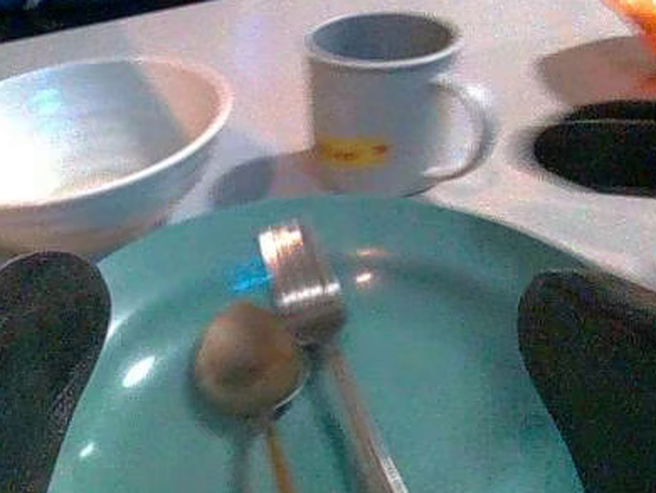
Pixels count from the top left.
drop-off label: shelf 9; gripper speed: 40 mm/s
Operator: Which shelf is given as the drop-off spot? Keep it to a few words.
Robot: Shelf 9
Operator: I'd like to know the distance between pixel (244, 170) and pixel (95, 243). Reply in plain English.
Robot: About 12.1 cm.
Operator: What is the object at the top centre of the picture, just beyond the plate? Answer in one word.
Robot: Mug
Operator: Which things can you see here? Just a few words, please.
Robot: Plate, fork, spoon, bowl, mug, gripper fingers
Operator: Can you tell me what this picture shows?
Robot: A close-up of a table where dark gripper fingers sit at either side of a teal plate holding cutlery, with a pale bowl and a mug behind it.
